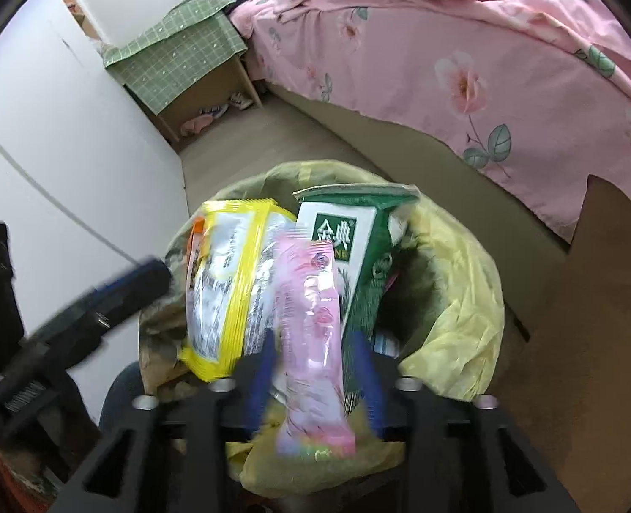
Say which is nearer to the lens: point (358, 78) or point (432, 98). Answer: point (432, 98)
depth from camera for point (214, 113)
Answer in cm. Answer: ~144.0 centimeters
How far is point (214, 113) away from point (322, 291) in cm? Answer: ~176.3 centimeters
Quick one: depth of point (465, 402) in cm? Answer: ~6.8 centimeters
How far off is point (441, 225) from whoever took this picture in cm? Answer: ~13.7 centimeters
How much farther off is point (170, 215) than point (322, 291) in cm? Answer: ~70.8 centimeters
